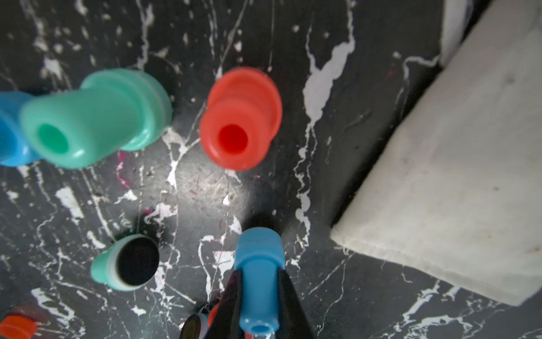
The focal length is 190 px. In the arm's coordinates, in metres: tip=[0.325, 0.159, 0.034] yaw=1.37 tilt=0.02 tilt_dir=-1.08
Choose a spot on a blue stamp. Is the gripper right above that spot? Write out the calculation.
Blue stamp: pixel (259, 249)
Going straight down, the gripper lands at: (264, 279)
Offset right in the picture ≈ -0.002 m
Offset up in the picture ≈ 0.014 m
Picture right, in the arm's axes = (cos(yaw), sin(yaw)) = (cos(1.37), sin(1.37)) = (0.199, 0.980)
Picture up, in the arm's axes = (-sin(yaw), cos(yaw)) = (-0.980, 0.199)
Move = offset right * picture right + offset up * picture up = -0.002 * (0.199, 0.980) + 0.014 * (-0.980, 0.199) = (-0.014, 0.001) m
Goal = tip + move = (0.325, 0.159) + (-0.014, 0.001) = (0.311, 0.160) m
Length of the move = sqrt((-0.014)^2 + 0.001^2) = 0.014 m
Lined up (within 0.02 m)? 0.014 < 0.02, so yes
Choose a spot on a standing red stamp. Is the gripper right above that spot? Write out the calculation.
Standing red stamp: pixel (240, 117)
Going straight down, the gripper lands at: (264, 279)
Offset right in the picture ≈ -0.005 m
Offset up in the picture ≈ 0.079 m
Picture right, in the arm's axes = (cos(yaw), sin(yaw)) = (cos(1.37), sin(1.37)) = (0.199, 0.980)
Picture up, in the arm's axes = (-sin(yaw), cos(yaw)) = (-0.980, 0.199)
Move = offset right * picture right + offset up * picture up = -0.005 * (0.199, 0.980) + 0.079 * (-0.980, 0.199) = (-0.078, 0.011) m
Goal = tip + move = (0.325, 0.159) + (-0.078, 0.011) = (0.247, 0.170) m
Length of the move = sqrt((-0.078)^2 + 0.011^2) = 0.079 m
Lined up (within 0.02 m)? 0.079 >= 0.02, so no
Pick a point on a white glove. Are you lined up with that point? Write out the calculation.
White glove: pixel (440, 176)
Going straight down, the gripper lands at: (264, 279)
Offset right in the picture ≈ 0.079 m
Offset up in the picture ≈ 0.048 m
Picture right, in the arm's axes = (cos(yaw), sin(yaw)) = (cos(1.37), sin(1.37)) = (0.199, 0.980)
Picture up, in the arm's axes = (-sin(yaw), cos(yaw)) = (-0.980, 0.199)
Move = offset right * picture right + offset up * picture up = 0.079 * (0.199, 0.980) + 0.048 * (-0.980, 0.199) = (-0.031, 0.087) m
Goal = tip + move = (0.325, 0.159) + (-0.031, 0.087) = (0.294, 0.246) m
Length of the move = sqrt((-0.031)^2 + 0.087^2) = 0.092 m
Lined up (within 0.02 m)? 0.092 >= 0.02, so no
